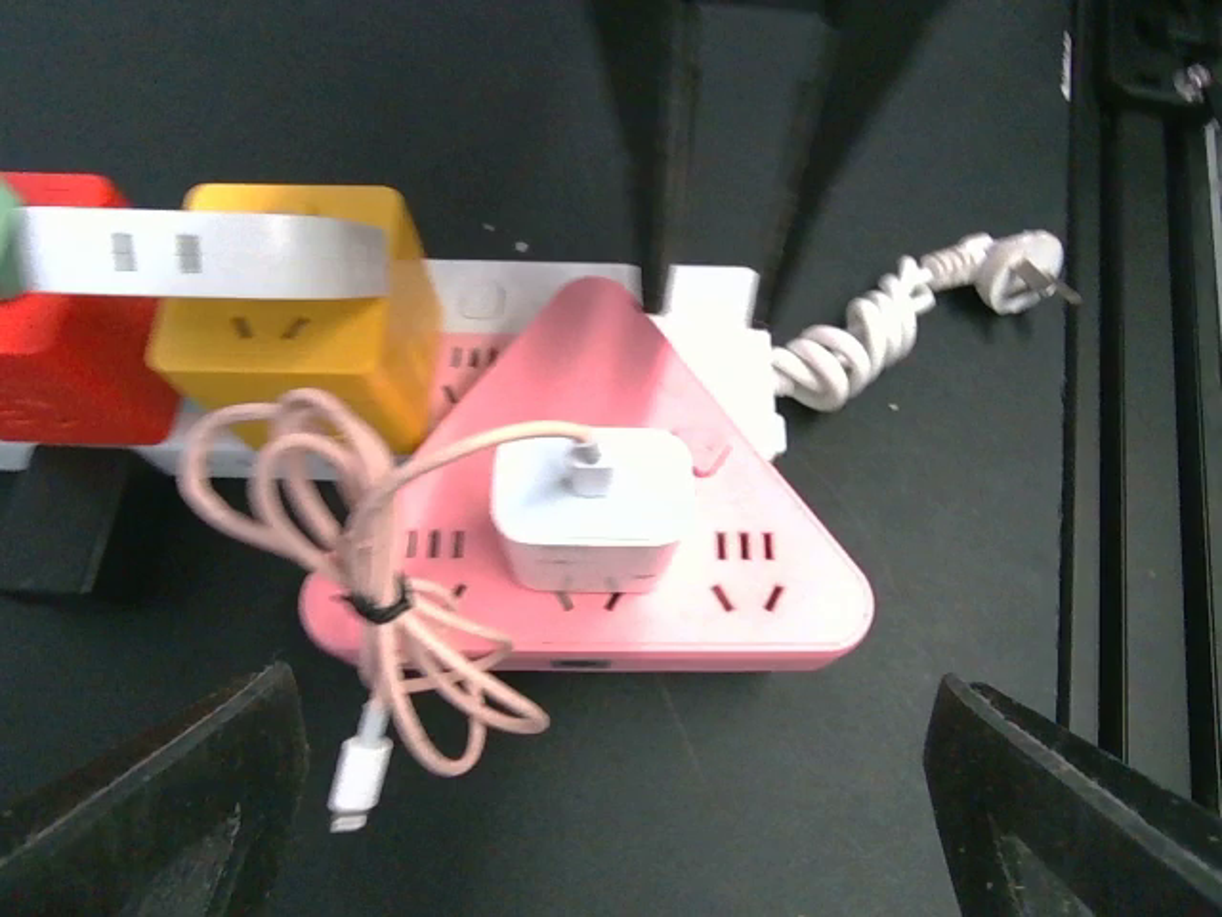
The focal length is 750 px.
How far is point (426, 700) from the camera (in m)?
0.242
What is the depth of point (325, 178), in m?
0.326
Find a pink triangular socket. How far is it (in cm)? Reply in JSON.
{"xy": [631, 604], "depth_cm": 19.4}
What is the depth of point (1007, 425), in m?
0.284
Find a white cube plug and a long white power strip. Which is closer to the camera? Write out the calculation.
White cube plug: at (583, 505), depth ~ 16.0 cm
Long white power strip: at (487, 295), depth ~ 26.6 cm
Depths: 16.0 < 26.6
Closer: white cube plug
